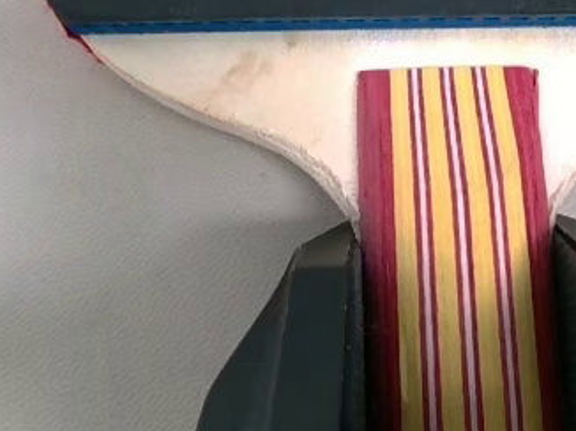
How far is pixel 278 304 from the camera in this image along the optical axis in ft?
0.24

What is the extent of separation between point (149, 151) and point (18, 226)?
0.076 ft

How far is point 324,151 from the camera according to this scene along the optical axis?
95 millimetres

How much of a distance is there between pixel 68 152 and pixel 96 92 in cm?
1.1

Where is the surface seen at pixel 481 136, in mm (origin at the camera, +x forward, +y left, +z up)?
(88, -25, 10)

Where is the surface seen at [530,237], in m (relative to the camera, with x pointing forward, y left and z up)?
(0.083, -0.030, -0.003)

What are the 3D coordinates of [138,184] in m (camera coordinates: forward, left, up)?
(0.116, 0.024, 0.005)

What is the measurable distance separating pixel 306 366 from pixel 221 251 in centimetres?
5.0

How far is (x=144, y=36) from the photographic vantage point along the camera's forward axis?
0.10 meters

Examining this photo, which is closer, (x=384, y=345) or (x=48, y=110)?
(x=384, y=345)

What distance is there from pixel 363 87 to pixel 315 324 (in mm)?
39

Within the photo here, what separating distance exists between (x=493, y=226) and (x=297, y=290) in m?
0.03

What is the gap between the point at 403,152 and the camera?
0.09 m

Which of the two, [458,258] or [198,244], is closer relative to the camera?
[458,258]

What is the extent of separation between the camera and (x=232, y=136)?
4.62 inches

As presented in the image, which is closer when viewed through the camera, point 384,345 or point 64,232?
point 384,345

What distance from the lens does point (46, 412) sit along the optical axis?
0.11 meters

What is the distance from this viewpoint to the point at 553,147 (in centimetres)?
9.2

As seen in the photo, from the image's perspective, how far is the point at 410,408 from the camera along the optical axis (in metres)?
0.08

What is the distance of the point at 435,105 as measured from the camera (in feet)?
0.30
